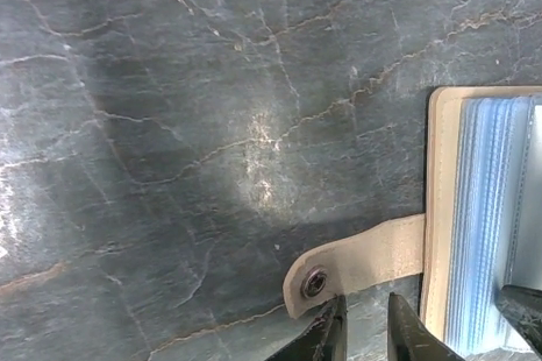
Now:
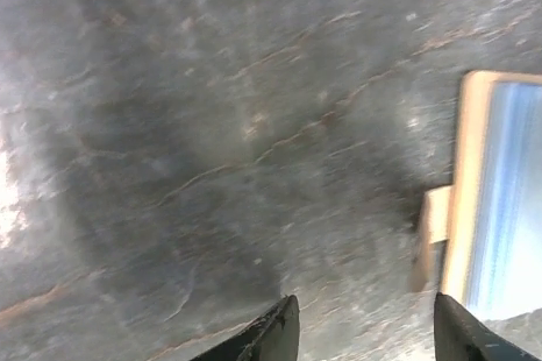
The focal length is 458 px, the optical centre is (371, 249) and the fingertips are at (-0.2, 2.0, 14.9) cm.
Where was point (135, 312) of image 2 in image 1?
[143, 297]
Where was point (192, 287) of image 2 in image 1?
[206, 271]
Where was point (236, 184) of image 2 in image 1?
[260, 160]
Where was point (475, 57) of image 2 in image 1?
[510, 42]
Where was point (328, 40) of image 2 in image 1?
[363, 11]
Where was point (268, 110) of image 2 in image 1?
[297, 81]
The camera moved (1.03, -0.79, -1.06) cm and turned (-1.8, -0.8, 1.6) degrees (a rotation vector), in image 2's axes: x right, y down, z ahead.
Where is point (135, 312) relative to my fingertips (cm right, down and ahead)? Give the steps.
Same point in image 1: (143, 297)
Lens distortion: small
Corrected for the turn = (143, 297) rotated by (1.8, 0.8, -1.6) degrees = (153, 288)
Parallax in y = 288 − 312 = -24 px
Pixels from centre = 288 − 249 = 39 px
Depth = (focal length × move down − pixels from centre × move ahead) ÷ parallax = (458 × (-0.79) − 39 × (-1.06)) ÷ (-24) = (-361.82 − (-41.34)) ÷ (-24) = -320.48 ÷ (-24) = 13.4 cm
Right of the camera = (x − centre x) × depth ÷ focal length = (135 − 371) × 13.4 ÷ 458 = -6.9 cm
Down from the camera = (y − centre y) × depth ÷ focal length = (312 − 249) × 13.4 ÷ 458 = 1.8 cm
Offset = (right, down, depth) − fingertips = (-6.9, 1.8, 13.4) − (-0.2, 2.0, 14.9) = (-6.7, -0.2, -1.5) cm
Between the fingers? no
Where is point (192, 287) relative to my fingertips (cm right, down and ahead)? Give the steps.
Same point in image 1: (206, 271)
Lens distortion: small
Corrected for the turn = (206, 271) rotated by (1.8, 0.8, -1.6) degrees = (214, 261)
Parallax in y = 261 − 287 = -26 px
Pixels from centre = 261 − 249 = 12 px
Depth = (focal length × move down − pixels from centre × move ahead) ÷ parallax = (458 × (-0.79) − 12 × (-1.06)) ÷ (-26) = (-361.82 − (-12.72)) ÷ (-26) = -349.1 ÷ (-26) = 13.4 cm
Right of the camera = (x − centre x) × depth ÷ focal length = (192 − 371) × 13.4 ÷ 458 = -5.2 cm
Down from the camera = (y − centre y) × depth ÷ focal length = (287 − 249) × 13.4 ÷ 458 = 1.1 cm
Offset = (right, down, depth) − fingertips = (-5.2, 1.1, 13.4) − (-0.2, 2.0, 14.9) = (-5.0, -0.9, -1.5) cm
Between the fingers? no
